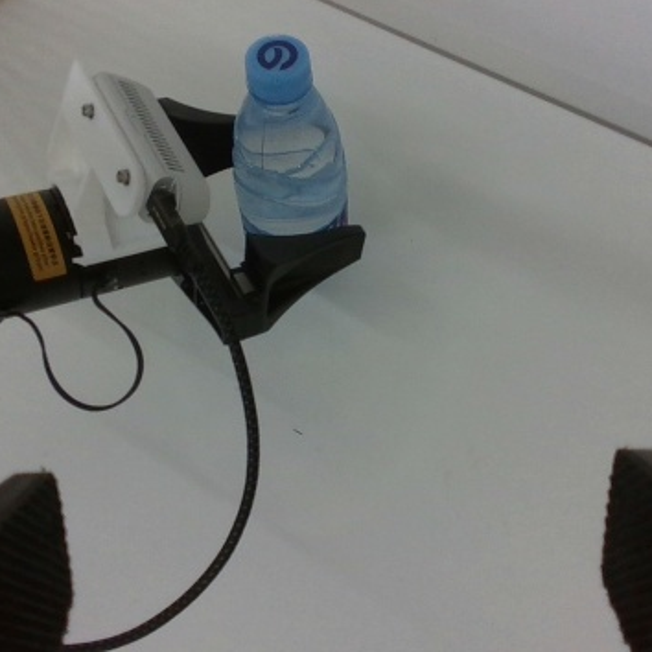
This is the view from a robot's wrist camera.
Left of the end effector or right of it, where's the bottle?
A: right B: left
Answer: B
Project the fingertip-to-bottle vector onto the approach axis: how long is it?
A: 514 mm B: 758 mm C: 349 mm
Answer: C
